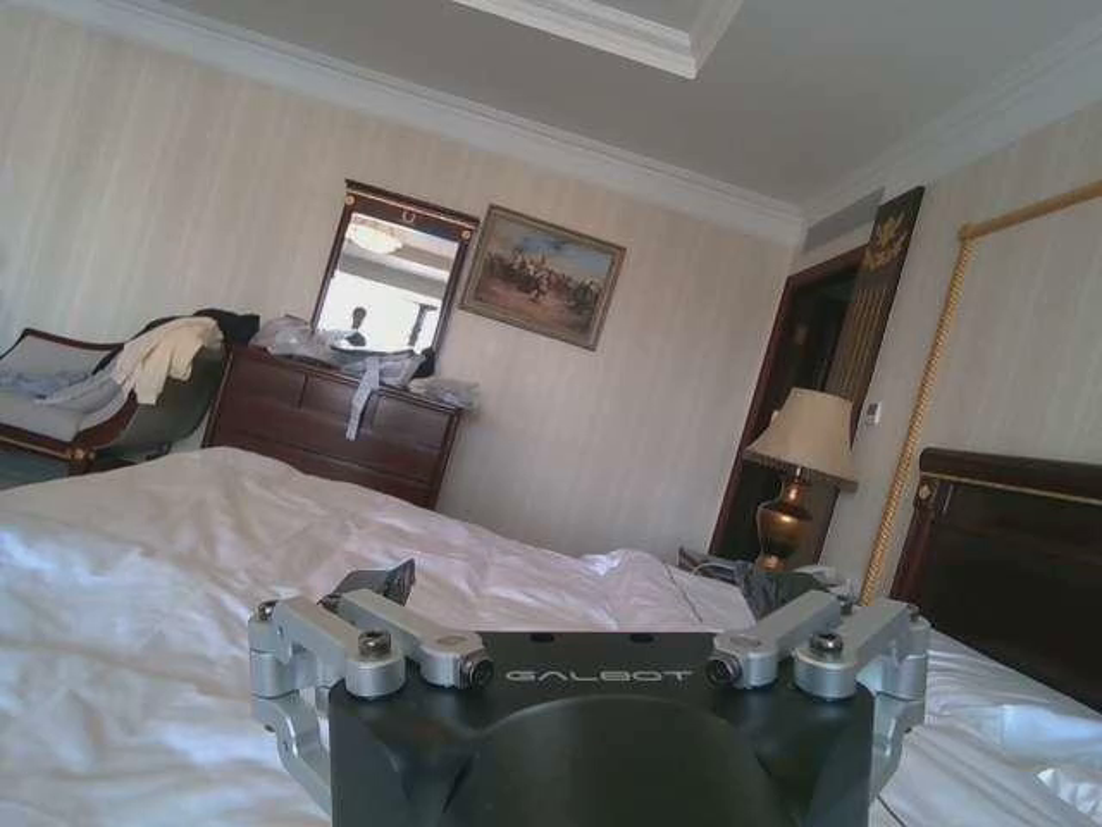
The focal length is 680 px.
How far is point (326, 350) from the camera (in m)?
3.365
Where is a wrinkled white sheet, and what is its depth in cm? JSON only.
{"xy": [135, 572], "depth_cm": 84.3}
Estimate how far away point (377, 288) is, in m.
3.716
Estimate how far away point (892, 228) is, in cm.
284.6
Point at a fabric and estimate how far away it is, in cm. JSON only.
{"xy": [159, 354], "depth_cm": 292.6}
